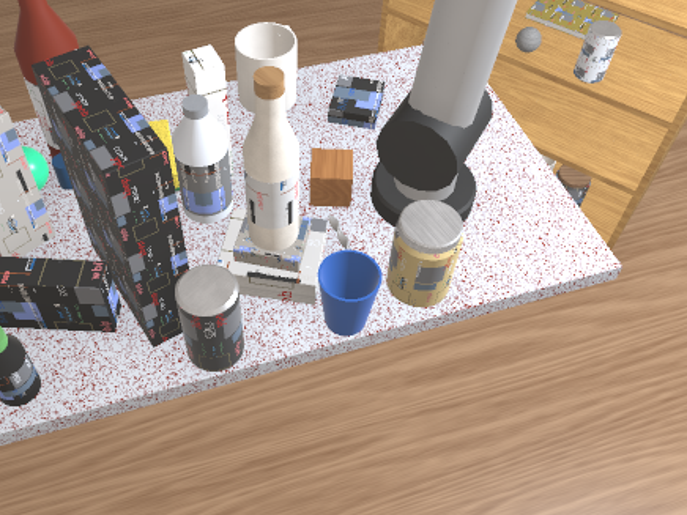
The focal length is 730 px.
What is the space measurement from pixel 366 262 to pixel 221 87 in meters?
0.28

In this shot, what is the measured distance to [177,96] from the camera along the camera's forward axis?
111.2 centimetres

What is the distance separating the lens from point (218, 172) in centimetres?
89.7

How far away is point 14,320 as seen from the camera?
831 mm

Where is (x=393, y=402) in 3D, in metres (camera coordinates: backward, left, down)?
(-1.628, -0.108, 0.319)

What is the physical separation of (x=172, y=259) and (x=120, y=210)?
0.11 meters

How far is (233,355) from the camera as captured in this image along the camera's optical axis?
813mm

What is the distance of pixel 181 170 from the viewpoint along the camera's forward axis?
0.89 m

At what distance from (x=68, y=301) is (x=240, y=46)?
0.47 metres

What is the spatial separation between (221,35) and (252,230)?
5.753 ft

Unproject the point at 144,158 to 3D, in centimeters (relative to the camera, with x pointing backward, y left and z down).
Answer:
(-62.9, 17.4, -8.7)

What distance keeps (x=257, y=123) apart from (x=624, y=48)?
1306 mm

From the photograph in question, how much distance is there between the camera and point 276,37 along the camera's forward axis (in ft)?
3.56

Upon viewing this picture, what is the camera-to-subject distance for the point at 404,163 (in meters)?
0.89

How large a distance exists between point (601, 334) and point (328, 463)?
0.72m

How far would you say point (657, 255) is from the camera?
1.93 meters

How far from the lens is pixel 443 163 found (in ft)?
2.83

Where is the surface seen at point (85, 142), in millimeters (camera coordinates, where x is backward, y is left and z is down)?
(-636, 228, -102)
